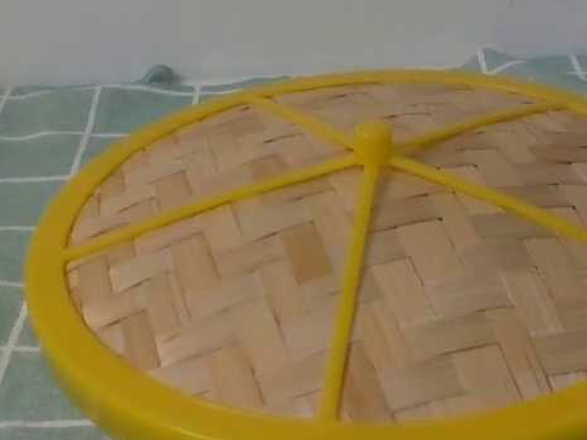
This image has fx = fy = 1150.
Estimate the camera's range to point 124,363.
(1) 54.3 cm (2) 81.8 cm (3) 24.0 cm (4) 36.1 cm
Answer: (4)
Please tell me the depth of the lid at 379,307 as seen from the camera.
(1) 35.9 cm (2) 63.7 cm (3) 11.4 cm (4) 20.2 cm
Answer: (1)
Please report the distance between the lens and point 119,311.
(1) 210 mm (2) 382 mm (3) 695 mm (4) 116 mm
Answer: (2)
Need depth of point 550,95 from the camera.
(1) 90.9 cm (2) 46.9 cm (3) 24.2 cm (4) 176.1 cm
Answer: (2)
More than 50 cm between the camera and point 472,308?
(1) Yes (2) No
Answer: (2)
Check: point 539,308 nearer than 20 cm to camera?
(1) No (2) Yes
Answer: (1)
